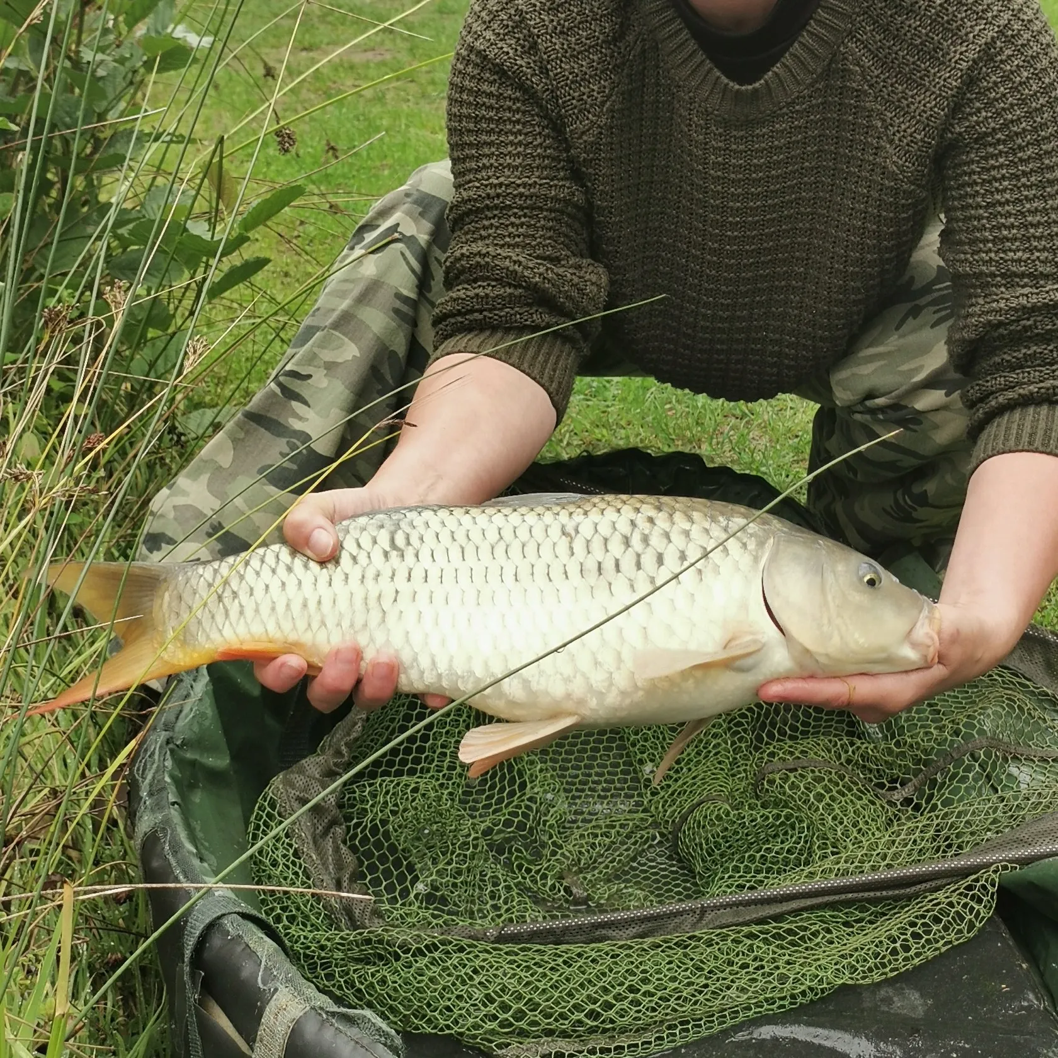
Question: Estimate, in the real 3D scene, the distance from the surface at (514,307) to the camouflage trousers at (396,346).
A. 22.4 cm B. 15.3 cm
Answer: B. 15.3 cm

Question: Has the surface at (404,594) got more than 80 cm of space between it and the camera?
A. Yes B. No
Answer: A. Yes

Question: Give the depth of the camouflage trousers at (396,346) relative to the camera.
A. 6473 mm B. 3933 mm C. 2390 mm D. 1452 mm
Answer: D. 1452 mm

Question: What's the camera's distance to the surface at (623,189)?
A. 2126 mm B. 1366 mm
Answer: B. 1366 mm

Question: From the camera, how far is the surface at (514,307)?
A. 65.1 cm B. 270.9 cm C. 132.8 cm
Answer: C. 132.8 cm

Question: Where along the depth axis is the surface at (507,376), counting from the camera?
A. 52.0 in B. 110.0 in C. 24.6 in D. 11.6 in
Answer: A. 52.0 in

